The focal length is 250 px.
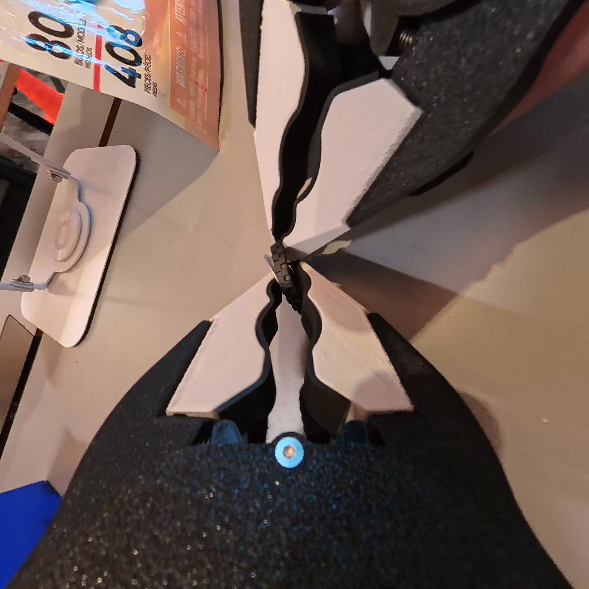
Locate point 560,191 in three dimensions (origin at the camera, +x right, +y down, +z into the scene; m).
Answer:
(0.120, -0.046, 0.111)

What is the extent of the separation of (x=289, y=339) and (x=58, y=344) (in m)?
0.287

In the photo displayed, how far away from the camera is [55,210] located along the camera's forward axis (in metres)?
0.321

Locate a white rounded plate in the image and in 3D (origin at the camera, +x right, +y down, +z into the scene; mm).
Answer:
(105, 197), at (-208, -107, 272)

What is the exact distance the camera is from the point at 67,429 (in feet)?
0.799

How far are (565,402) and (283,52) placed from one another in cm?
16.8

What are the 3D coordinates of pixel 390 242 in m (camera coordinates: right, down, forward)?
(0.055, -0.030, 0.140)

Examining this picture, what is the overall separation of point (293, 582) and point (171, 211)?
0.251 m

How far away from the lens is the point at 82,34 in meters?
0.155

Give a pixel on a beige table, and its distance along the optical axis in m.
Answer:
[178, 229], 0.219 m

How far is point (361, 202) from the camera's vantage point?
0.082 m

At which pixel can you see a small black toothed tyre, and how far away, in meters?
(284,271), 0.124 meters

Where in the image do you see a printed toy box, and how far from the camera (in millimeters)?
[191,79], 196 millimeters

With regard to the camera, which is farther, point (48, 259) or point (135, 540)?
point (48, 259)

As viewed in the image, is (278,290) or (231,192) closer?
(278,290)

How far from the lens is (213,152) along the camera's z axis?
214 mm

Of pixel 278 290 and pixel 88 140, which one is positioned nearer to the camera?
pixel 278 290

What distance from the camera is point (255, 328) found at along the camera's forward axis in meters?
0.089

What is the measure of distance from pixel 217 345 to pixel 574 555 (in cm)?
15.5

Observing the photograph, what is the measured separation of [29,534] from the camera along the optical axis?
19.1cm

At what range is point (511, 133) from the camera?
12.3 cm
